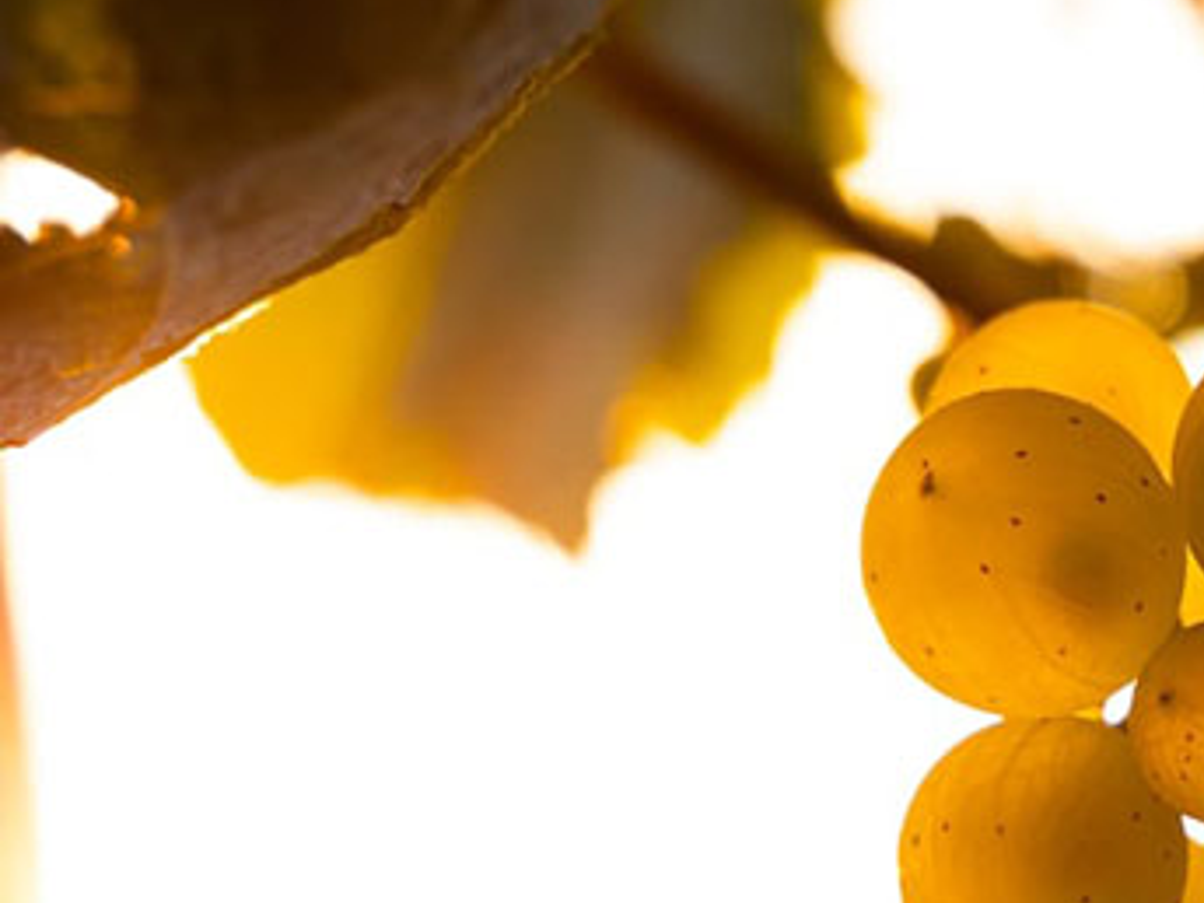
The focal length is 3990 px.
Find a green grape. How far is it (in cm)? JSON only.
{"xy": [1023, 554], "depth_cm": 17.3}
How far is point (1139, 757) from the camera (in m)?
0.177
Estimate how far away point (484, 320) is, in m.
0.360
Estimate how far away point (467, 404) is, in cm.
35.8
